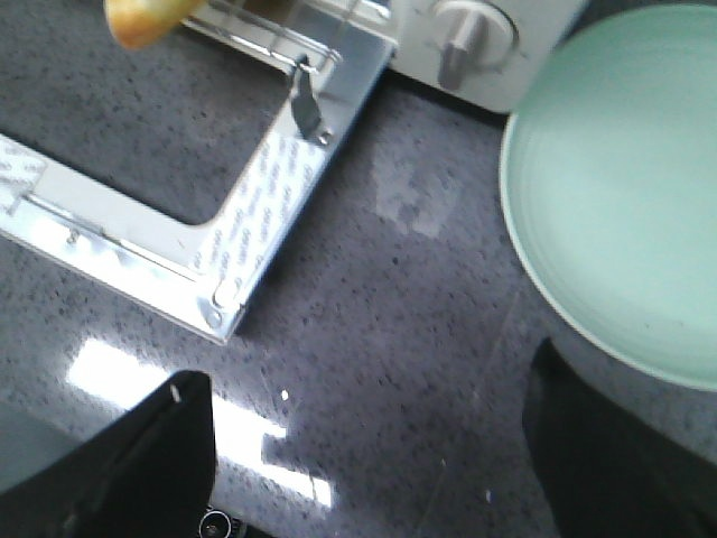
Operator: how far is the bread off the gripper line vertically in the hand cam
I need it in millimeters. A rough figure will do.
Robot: The vertical component of the bread's offset from the gripper axis, in the wrist image, is 80 millimetres up.
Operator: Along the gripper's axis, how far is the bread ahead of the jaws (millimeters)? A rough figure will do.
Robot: Along the tool axis, the bread sits beyond the tool tip by 130 millimetres.
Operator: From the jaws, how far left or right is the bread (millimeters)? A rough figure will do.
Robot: For the fingers to line up with the bread, the hand should shift 86 millimetres left.
